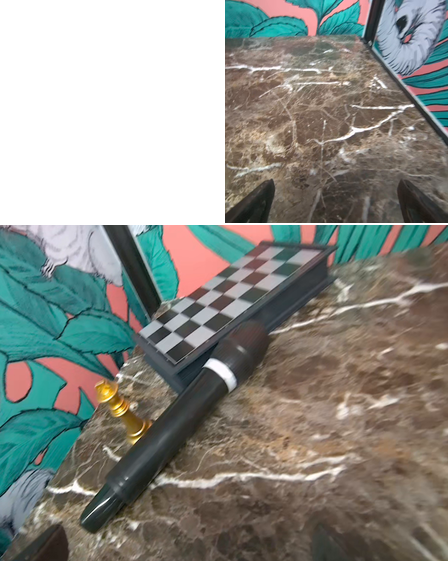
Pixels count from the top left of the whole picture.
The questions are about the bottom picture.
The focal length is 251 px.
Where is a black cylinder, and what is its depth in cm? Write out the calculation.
Position in the image: (175, 417)
Endpoints: (88, 531), (262, 326)
Apparent size = √((262 - 88)² + (531 - 326)²) = 269 px
True size ≈ 23.3 cm
Depth = focal length × true size / apparent size = 251 × 23.3 / 269 = 21.7 cm
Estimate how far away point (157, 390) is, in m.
0.308
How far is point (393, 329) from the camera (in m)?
0.234
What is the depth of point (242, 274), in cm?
33.9
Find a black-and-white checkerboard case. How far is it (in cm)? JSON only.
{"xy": [230, 305], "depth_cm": 30.0}
